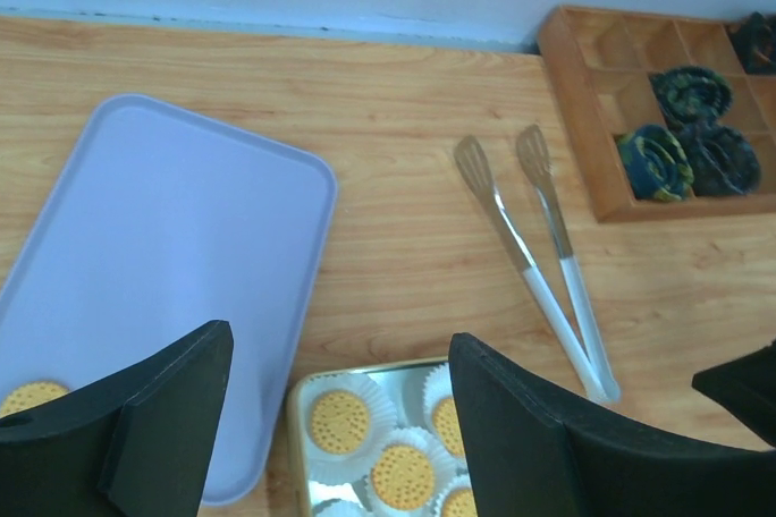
Give the horizontal offset in the image from the fingertips to the tray near (177, 238).
=> Estimate: 14.0cm left.
Compute the distance from the fingertips to the white paper cup near (337, 469).
=> It's 25.6cm.
How much approach distance remains between the fingertips and the tray near (177, 238)?
=> 20.3cm ahead.
